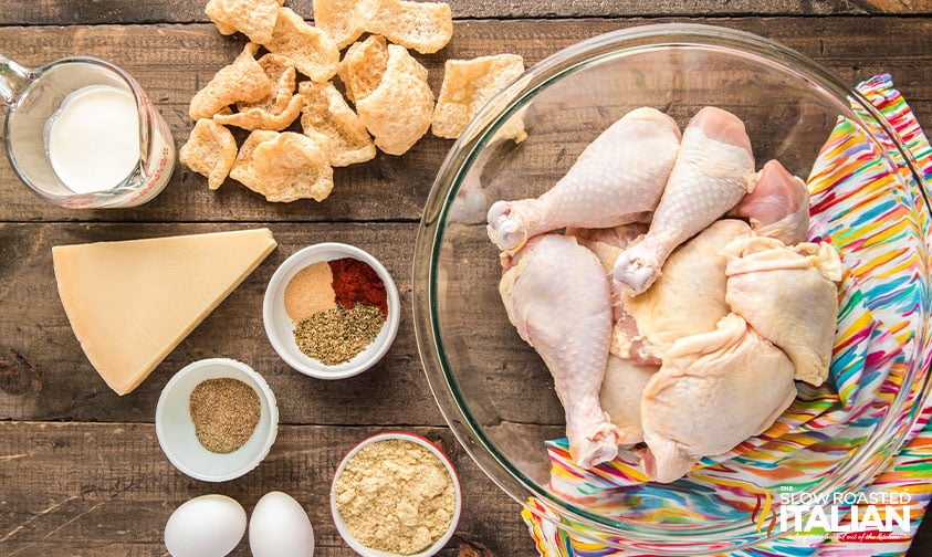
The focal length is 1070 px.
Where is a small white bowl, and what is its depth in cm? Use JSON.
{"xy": [286, 325], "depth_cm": 72.2}
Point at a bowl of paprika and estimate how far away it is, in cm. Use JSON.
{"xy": [331, 311], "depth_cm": 71.6}
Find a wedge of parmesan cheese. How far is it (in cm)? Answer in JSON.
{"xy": [149, 293], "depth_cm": 72.7}
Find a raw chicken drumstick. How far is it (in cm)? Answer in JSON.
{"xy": [567, 334], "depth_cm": 61.6}
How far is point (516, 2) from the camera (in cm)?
71.9
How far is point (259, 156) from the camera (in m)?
0.703
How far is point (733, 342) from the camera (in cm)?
59.3
